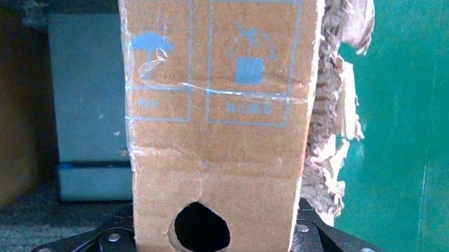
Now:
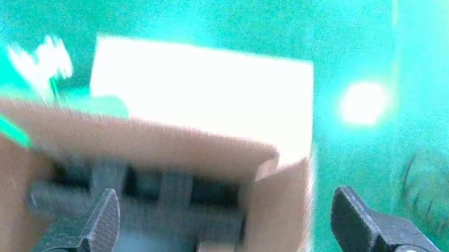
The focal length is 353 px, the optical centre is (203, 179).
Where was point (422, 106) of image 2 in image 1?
out of view
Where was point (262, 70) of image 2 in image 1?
out of view
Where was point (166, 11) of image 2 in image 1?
out of view
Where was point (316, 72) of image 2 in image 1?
out of view
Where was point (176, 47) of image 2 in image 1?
out of view
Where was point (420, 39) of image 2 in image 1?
out of view
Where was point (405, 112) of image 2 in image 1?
out of view
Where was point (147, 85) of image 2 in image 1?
out of view
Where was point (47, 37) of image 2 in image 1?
out of view
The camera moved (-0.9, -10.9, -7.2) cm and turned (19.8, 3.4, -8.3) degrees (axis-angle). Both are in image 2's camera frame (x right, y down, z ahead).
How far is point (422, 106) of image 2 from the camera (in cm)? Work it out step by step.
Same point in image 1: out of view, so can't triangulate
Estimated depth ≈ 51.1 cm
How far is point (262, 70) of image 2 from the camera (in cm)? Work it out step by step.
Same point in image 1: out of view, so can't triangulate
Estimated depth ≈ 48.6 cm
